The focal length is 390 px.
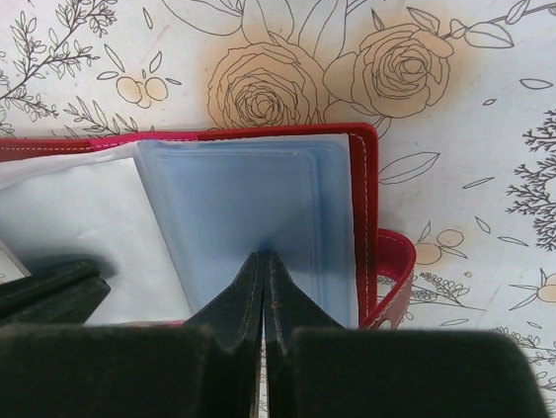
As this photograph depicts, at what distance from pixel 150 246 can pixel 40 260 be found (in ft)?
0.185

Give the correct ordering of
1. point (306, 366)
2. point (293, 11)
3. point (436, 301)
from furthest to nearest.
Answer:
point (436, 301)
point (293, 11)
point (306, 366)

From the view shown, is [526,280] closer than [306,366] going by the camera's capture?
No

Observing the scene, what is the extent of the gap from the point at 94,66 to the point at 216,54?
0.147 ft

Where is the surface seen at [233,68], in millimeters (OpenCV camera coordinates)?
(-14, -43, 119)

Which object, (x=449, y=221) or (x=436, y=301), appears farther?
(x=436, y=301)

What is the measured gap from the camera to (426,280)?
150 mm

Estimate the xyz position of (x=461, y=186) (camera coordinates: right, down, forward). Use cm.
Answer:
(5.8, -0.7, 12.4)

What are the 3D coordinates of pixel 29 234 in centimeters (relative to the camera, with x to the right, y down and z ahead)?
(-11.1, 1.1, 16.8)

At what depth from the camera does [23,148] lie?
0.150 meters

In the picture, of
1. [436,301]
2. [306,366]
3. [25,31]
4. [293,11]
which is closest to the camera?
[306,366]

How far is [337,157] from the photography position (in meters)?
0.122

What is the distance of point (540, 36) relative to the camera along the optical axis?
3.81 inches

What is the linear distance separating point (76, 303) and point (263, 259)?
0.081m

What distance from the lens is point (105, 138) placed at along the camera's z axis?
0.142m

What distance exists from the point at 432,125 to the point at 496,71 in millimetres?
21

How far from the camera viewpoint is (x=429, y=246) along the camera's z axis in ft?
0.460

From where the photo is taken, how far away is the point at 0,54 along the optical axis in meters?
0.134

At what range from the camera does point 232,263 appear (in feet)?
0.517

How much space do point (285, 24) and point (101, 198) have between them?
0.318ft

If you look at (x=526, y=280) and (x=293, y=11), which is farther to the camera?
(x=526, y=280)

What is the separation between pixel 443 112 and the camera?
0.112m

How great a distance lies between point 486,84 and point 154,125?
0.105m
